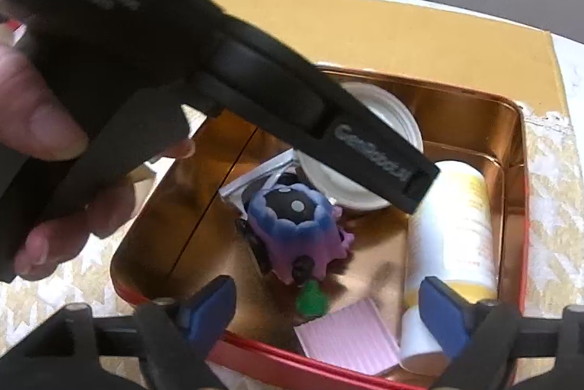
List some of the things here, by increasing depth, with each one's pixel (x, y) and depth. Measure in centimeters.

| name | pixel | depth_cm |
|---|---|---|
| round white container | [450, 238] | 18.1 |
| purple blue toy | [292, 231] | 18.4 |
| green plastic piece | [311, 303] | 20.1 |
| round white container | [344, 192] | 21.9 |

